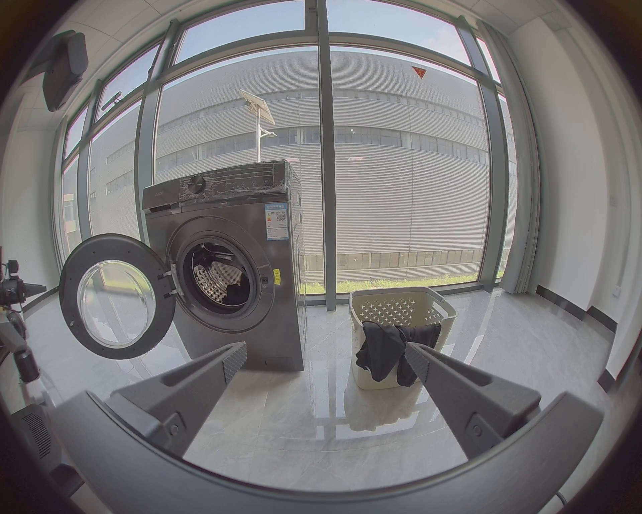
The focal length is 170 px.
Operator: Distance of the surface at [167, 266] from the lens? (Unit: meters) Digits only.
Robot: 0.539
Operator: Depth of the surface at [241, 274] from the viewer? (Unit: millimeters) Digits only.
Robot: 620
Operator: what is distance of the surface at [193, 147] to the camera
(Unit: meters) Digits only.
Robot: 0.977
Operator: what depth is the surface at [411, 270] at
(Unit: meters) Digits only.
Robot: 1.281
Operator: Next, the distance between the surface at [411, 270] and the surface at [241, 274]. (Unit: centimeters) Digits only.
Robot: 121.0
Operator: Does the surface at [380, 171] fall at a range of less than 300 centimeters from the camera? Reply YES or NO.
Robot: YES
